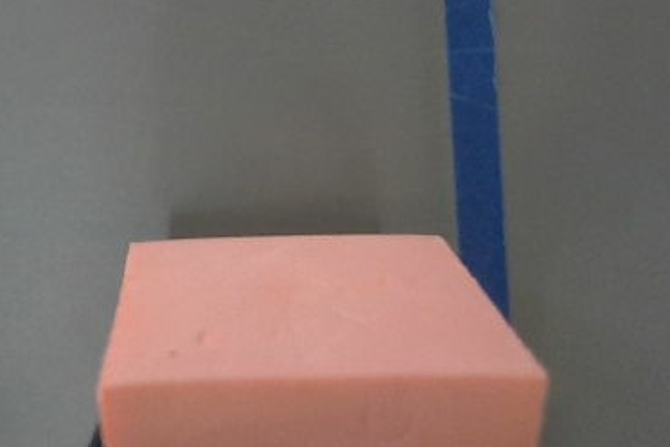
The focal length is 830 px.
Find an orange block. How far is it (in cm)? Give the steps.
Position in the image: (322, 399)
Edges: (99, 398), (545, 398)
Apparent span = 545 - 99 = 446 px
Actual span ≈ 6.1 cm
Distance = focal length × actual span / apparent span = 830 × 6.1 / 446 = 11.4 cm
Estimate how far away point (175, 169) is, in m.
0.18
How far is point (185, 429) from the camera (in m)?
0.11
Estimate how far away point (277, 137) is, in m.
0.18
